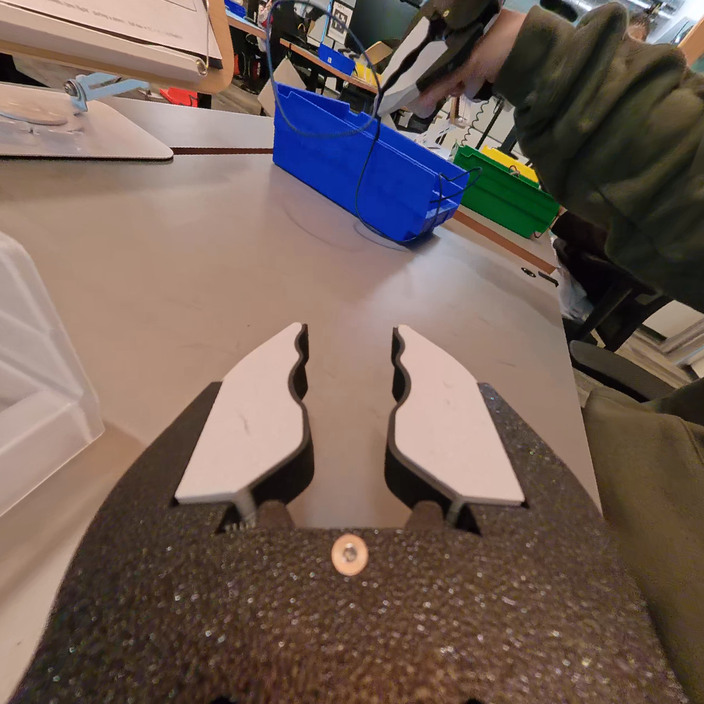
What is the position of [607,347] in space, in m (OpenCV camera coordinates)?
(0.942, -0.016, 1.091)

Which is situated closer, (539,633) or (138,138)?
(539,633)

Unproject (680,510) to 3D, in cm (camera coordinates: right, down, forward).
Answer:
(24.4, 11.8, 22.0)

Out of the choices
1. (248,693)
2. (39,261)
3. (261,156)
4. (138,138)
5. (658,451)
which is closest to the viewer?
(248,693)

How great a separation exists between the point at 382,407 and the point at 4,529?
19.2 cm

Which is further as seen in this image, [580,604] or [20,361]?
[20,361]

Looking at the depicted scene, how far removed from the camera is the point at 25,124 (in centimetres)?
27.9

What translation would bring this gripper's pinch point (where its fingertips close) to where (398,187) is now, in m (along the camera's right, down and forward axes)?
(0.065, -0.217, 0.266)

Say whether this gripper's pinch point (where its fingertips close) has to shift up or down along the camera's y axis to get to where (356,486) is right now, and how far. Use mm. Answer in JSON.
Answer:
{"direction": "down", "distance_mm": 90}

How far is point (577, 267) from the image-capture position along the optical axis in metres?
1.015

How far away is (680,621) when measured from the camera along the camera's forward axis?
18.2 cm

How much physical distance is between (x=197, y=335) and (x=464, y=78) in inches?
16.24

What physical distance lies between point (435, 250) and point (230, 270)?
353 mm

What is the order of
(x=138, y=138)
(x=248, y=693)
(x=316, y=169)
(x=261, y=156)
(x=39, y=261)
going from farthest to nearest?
(x=261, y=156), (x=316, y=169), (x=138, y=138), (x=39, y=261), (x=248, y=693)

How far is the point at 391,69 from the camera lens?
0.347m

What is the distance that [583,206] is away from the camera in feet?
1.207

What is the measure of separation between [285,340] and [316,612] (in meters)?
0.083

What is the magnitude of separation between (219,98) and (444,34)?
4.293 metres

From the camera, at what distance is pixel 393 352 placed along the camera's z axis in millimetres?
127

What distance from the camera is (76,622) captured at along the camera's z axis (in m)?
0.045

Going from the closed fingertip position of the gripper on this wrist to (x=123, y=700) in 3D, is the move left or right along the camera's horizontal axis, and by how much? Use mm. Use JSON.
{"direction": "left", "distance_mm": 27}

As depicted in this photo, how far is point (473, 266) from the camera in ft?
1.688

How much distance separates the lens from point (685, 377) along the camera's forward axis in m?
2.805

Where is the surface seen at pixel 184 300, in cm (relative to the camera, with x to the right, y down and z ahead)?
(-12.6, -3.9, 22.4)

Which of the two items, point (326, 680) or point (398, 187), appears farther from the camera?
point (398, 187)

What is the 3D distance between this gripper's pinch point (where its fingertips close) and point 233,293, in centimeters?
14.9
